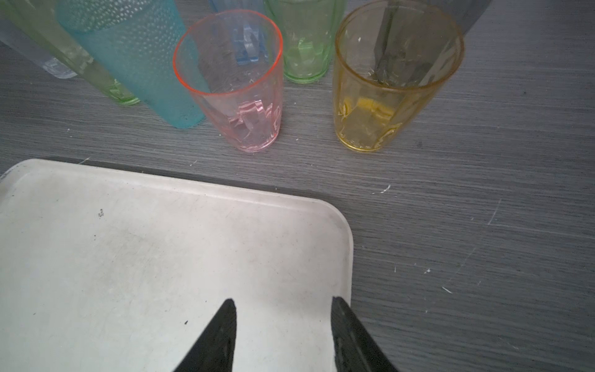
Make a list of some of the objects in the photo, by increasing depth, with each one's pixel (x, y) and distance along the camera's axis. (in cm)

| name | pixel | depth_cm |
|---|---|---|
| blue transparent cup | [136, 41] | 15.1 |
| yellow transparent cup | [393, 57] | 18.5 |
| green transparent cup | [308, 28] | 19.0 |
| gray transparent cup | [391, 69] | 19.4 |
| white tray | [101, 269] | 19.9 |
| pink transparent cup | [230, 62] | 20.0 |

